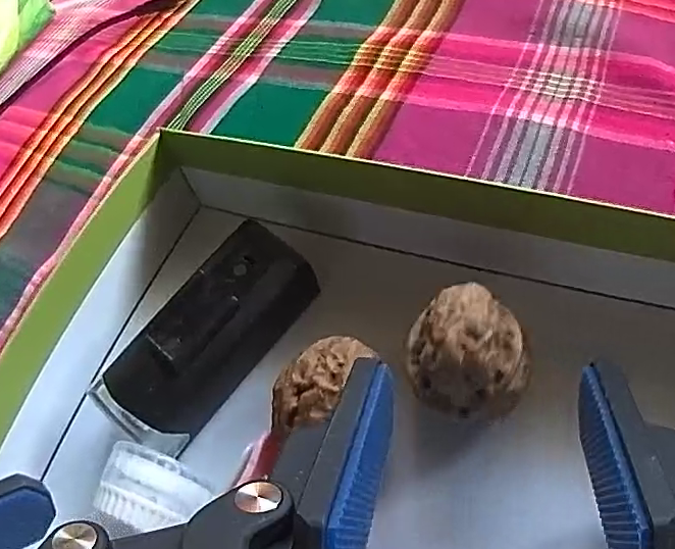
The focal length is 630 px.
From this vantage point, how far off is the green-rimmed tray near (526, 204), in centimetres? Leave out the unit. 14
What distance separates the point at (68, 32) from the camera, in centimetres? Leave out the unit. 32
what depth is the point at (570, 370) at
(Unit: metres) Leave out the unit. 0.14
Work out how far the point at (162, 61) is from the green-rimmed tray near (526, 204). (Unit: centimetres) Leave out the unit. 20
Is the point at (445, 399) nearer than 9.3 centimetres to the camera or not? no
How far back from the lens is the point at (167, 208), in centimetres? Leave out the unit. 19
